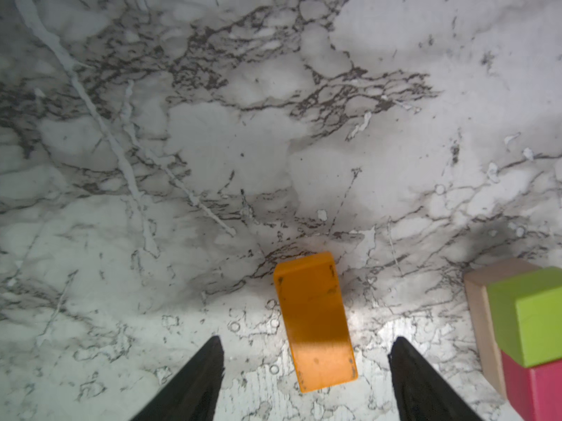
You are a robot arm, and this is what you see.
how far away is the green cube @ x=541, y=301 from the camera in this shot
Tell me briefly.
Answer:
The depth of the green cube @ x=541, y=301 is 93 millimetres.
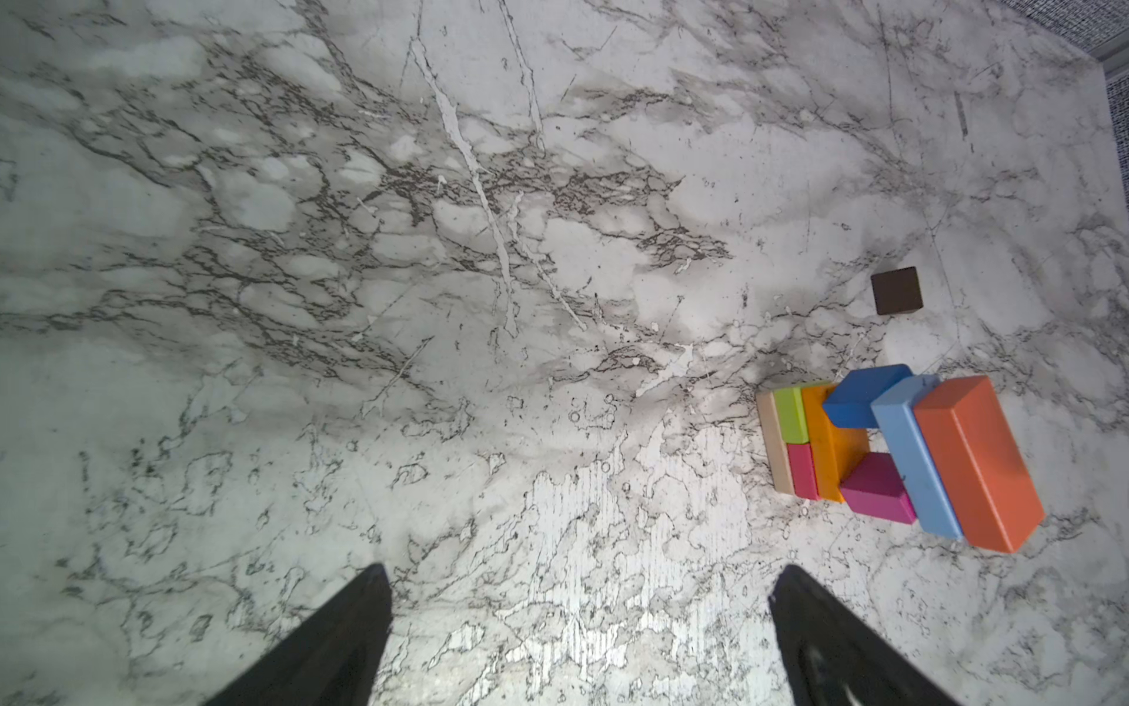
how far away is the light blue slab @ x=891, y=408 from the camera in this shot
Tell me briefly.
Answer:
The depth of the light blue slab @ x=891, y=408 is 172 millimetres.
